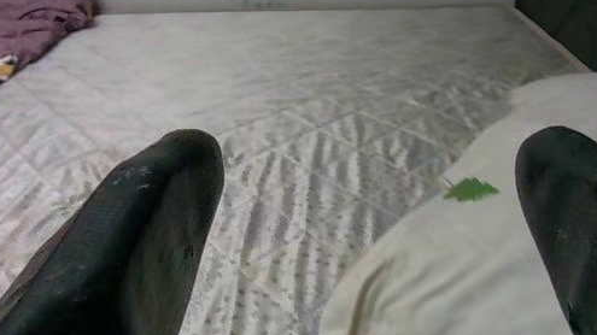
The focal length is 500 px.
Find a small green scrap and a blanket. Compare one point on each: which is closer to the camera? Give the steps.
Small green scrap: at (470, 190), depth ≈ 44.5 cm
Blanket: at (12, 12), depth ≈ 125.3 cm
Comparison: 44.5 < 125.3
Answer: small green scrap
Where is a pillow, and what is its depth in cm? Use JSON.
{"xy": [443, 323], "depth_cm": 35.0}
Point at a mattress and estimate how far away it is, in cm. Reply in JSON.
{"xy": [339, 112], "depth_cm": 87.4}
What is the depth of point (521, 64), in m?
1.041
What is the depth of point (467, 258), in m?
0.373
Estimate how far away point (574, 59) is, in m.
1.047
